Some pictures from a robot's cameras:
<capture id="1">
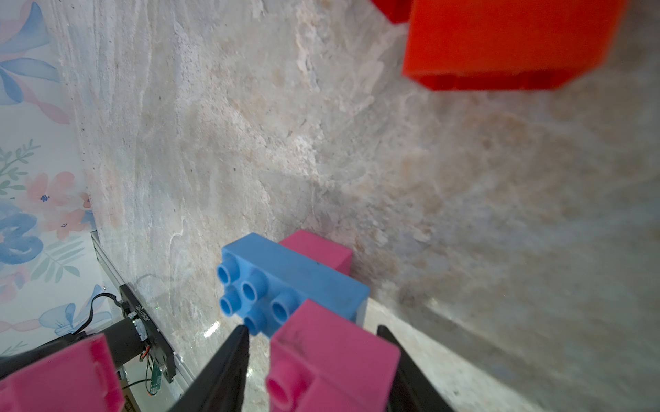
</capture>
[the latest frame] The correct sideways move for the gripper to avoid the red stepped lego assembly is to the left.
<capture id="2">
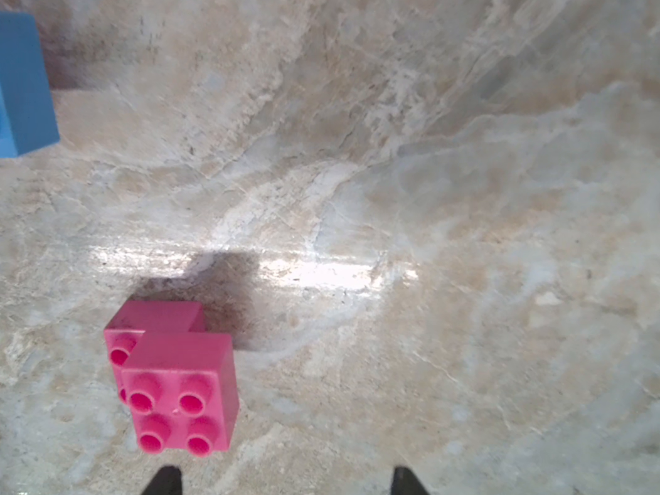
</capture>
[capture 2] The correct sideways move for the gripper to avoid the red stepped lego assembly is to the right.
